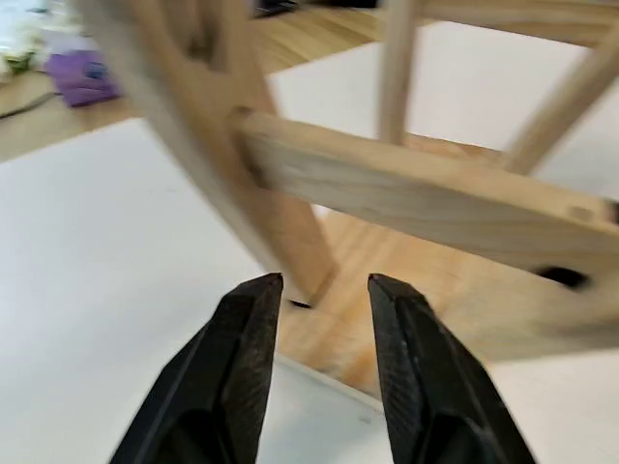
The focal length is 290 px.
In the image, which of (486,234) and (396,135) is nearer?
(486,234)

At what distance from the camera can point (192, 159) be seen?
8.7 centimetres

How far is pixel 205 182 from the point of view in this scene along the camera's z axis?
0.095 m

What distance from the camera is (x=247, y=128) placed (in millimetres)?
84

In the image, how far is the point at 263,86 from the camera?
0.309 ft

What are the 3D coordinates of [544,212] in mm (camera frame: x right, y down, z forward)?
(46, -9, 60)

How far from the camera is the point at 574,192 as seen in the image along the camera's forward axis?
0.061m

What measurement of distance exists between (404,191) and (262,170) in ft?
0.148

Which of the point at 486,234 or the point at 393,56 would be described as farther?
the point at 393,56

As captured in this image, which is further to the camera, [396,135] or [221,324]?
[396,135]

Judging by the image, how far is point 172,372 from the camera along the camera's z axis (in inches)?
2.34

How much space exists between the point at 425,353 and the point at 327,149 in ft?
0.177

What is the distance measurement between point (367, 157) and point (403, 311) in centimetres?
3.9

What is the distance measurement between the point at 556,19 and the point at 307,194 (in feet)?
0.582

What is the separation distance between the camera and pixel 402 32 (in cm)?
17.7

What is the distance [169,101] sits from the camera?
74 mm

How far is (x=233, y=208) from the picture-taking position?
102 mm

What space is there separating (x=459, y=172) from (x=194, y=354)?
7.0 cm

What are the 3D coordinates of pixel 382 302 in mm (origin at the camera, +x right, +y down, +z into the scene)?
(18, 13, 81)

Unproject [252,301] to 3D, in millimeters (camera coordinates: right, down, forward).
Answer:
(-16, 12, 74)

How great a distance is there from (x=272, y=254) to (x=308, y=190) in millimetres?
44
